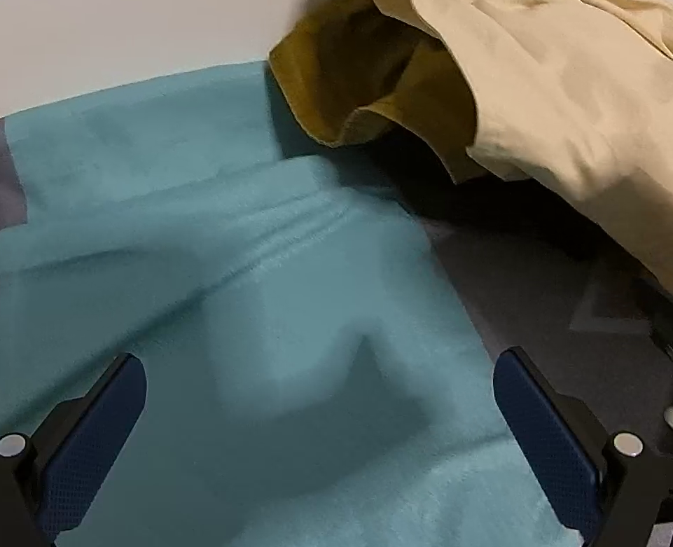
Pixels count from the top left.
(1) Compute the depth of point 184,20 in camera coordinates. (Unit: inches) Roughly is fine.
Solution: 10 in
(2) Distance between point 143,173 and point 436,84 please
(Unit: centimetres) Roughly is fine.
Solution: 20 cm
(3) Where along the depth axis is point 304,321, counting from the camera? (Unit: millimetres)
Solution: 206 mm
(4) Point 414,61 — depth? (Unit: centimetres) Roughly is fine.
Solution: 21 cm
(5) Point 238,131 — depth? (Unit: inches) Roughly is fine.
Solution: 12 in
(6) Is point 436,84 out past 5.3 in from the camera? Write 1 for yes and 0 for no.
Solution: 1
